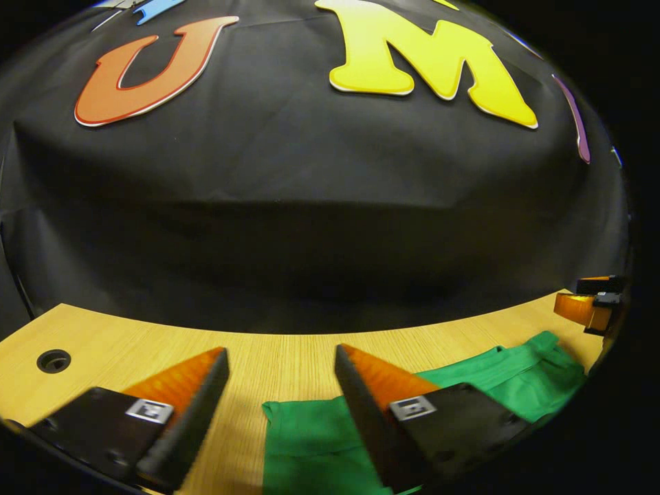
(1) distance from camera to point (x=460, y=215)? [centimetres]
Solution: 21.1 cm
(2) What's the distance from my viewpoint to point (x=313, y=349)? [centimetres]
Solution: 20.5 cm
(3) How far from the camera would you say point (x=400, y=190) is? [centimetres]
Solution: 19.2 cm
